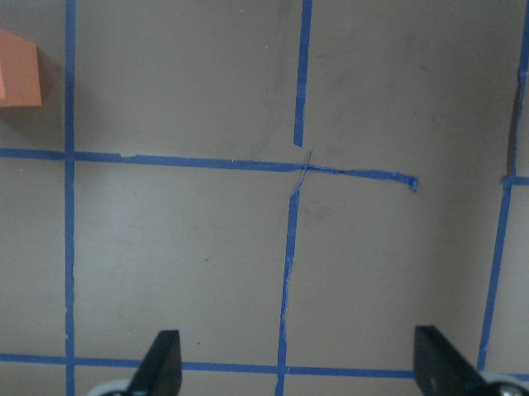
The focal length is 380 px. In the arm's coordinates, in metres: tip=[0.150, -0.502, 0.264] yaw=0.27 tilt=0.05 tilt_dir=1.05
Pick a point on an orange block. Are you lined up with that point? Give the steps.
Orange block: pixel (19, 63)
Going straight down, the gripper lands at: (271, 234)
Gap right in the image ≈ -0.237 m
Gap up in the image ≈ 0.178 m
Image right, in the arm's axes = (cos(yaw), sin(yaw)) = (cos(0.27), sin(0.27)) = (0.964, 0.267)
Image up, in the arm's axes = (-sin(yaw), cos(yaw)) = (-0.267, 0.964)
Move = gap right × image right + gap up × image up = -0.237 × (0.964, 0.267) + 0.178 × (-0.267, 0.964) = (-0.276, 0.108) m
New position = tip + move = (0.150, -0.502) + (-0.276, 0.108) = (-0.126, -0.394) m
Distance to move = √((-0.276)² + 0.108²) = 0.296 m
Lined up (within 0.02 m)? 0.296 ≥ 0.02, so no
